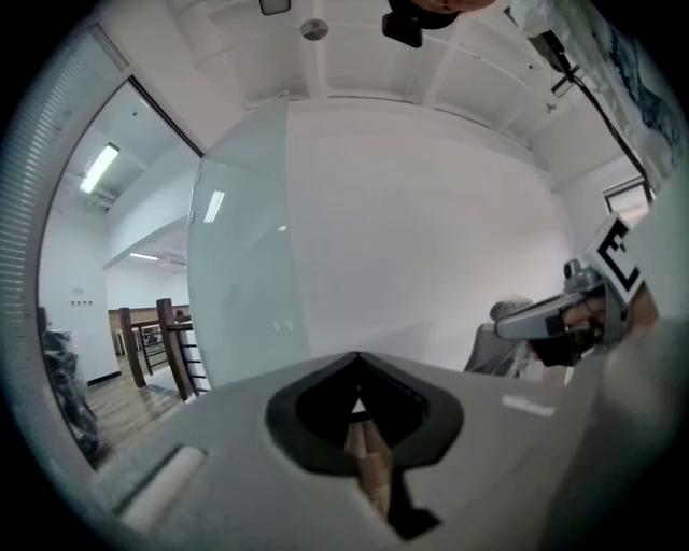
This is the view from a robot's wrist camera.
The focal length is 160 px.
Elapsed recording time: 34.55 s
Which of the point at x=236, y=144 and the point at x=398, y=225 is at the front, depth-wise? point at x=236, y=144
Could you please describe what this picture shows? A fisheye view from a gripper shows its dark jaws over a grey surface in a white-walled room, with an open glass door, a hallway with a wooden railing, and a handheld device with a black-and-white marker at the right.
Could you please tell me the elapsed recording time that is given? 34.55 s
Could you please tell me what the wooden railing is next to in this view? The wooden railing appears next to the frosted glass door, on its left.
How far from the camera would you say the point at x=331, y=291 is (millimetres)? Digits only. 1042
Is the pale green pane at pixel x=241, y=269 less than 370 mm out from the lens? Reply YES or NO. NO.
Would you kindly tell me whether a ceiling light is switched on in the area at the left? Yes, a ceiling light is on there.
